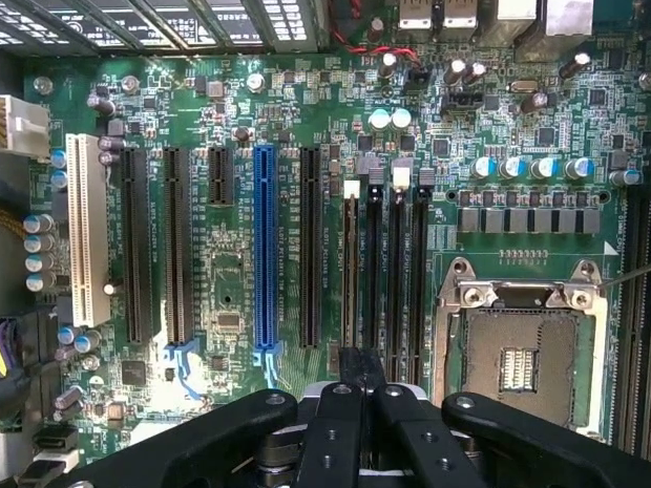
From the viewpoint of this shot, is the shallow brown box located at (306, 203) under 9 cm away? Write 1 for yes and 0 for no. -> The camera can't see the shallow brown box from here.
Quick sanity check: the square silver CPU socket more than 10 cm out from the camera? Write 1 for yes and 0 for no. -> 1
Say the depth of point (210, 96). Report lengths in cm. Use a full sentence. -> The distance between the camera and point (210, 96) comes out to 18.6 cm.
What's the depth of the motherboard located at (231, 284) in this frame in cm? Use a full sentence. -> The camera is separated from the motherboard located at (231, 284) by 19.3 cm.
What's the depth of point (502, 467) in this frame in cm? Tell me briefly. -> The distance between the lens and point (502, 467) is 9.4 cm.
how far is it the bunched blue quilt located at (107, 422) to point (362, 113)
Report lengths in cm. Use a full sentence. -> No bunched blue quilt in view, so I can't say.
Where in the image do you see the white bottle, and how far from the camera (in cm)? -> I don't see any white bottle in this image.
